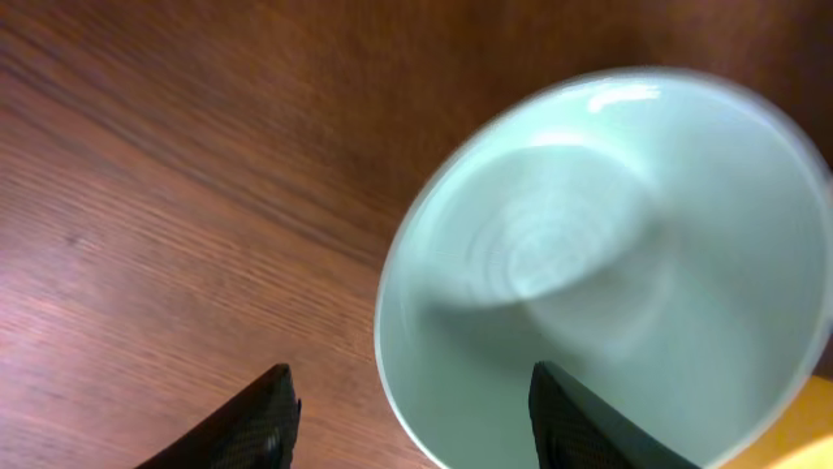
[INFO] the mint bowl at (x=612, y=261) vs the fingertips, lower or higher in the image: higher
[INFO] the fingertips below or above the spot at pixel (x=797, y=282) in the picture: below
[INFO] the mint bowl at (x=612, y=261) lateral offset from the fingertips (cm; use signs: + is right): 7.2
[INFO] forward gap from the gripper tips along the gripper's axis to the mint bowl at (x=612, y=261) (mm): 64
